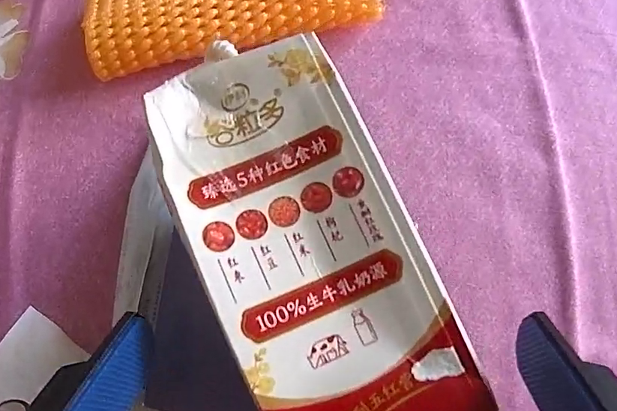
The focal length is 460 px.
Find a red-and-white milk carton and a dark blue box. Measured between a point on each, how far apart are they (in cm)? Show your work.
Red-and-white milk carton: at (315, 272), depth: about 10.8 cm
Dark blue box: at (196, 347), depth: about 13.2 cm
Difference across the image: about 4.8 cm
Depth difference = 13.2 - 10.8 = 2.4 cm
Total distance = sqrt(difference across the image^2 + depth difference^2) = sqrt(4.8^2 + 2.4^2) = 5.4 cm
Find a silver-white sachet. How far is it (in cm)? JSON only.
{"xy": [139, 242], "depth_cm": 16.7}
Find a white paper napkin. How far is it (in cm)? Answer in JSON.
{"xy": [16, 370], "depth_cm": 15.7}
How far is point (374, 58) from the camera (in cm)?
21.4
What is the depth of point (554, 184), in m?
0.209
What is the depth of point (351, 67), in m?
0.212
